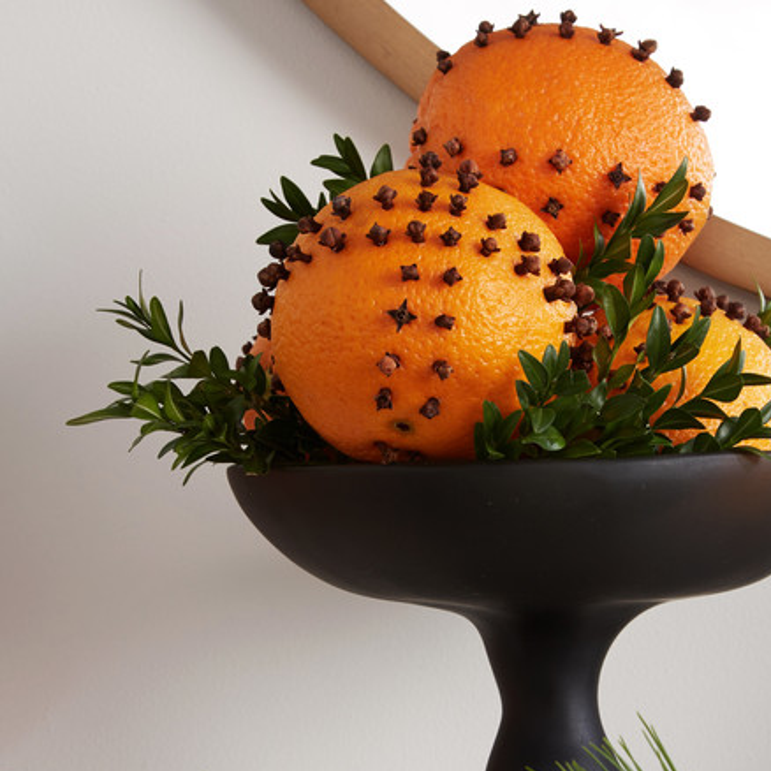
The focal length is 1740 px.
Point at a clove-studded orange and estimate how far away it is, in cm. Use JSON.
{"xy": [416, 314], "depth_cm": 48.3}
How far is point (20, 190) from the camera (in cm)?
70.6
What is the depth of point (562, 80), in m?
0.528
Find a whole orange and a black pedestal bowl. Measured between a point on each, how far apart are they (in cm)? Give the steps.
Whole orange: at (569, 125), depth ≈ 52.4 cm
Black pedestal bowl: at (546, 565), depth ≈ 48.5 cm
Difference across the image ≈ 13.1 cm
Depth difference = 52.4 - 48.5 = 3.9 cm
Total distance = √(difference across the image² + depth difference²) = √(13.1² + 3.9²) = 13.7 cm
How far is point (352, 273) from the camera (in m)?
0.489
